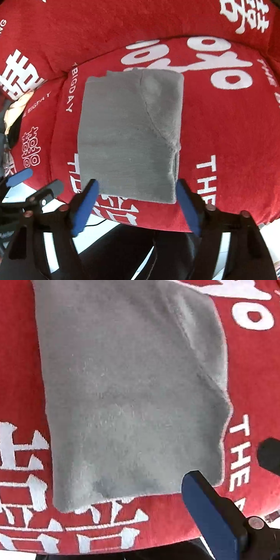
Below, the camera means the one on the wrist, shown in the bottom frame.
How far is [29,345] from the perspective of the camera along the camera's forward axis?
261 mm

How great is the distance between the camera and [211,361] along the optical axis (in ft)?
0.887

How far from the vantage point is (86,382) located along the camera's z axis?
222mm

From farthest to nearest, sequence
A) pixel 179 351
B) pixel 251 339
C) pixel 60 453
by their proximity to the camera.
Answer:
pixel 251 339 → pixel 179 351 → pixel 60 453

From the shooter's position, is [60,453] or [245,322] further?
[245,322]

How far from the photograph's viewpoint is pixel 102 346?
0.766 feet

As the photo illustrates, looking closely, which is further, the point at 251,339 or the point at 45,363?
the point at 251,339

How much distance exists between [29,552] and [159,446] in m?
0.252

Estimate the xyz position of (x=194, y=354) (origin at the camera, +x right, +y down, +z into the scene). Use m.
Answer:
(0.066, -0.073, 0.264)

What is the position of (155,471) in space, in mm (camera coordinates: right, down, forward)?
(18, 56, 256)

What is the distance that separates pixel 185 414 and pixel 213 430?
42mm

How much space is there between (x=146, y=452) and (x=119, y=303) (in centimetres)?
17.2

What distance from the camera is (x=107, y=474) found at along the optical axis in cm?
23.6

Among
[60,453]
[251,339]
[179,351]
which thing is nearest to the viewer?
[60,453]

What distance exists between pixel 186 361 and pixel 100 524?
0.228 m

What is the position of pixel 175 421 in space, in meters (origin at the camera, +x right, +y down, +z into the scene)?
(0.040, 0.002, 0.258)

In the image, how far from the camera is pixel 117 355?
9.32 inches

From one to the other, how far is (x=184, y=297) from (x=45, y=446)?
0.258m

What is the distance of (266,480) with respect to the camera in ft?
1.228

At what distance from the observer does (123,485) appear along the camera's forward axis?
246mm

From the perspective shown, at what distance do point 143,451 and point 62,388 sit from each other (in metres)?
0.104

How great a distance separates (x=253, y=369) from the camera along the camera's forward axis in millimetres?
363

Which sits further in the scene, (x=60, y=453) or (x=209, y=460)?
(x=209, y=460)
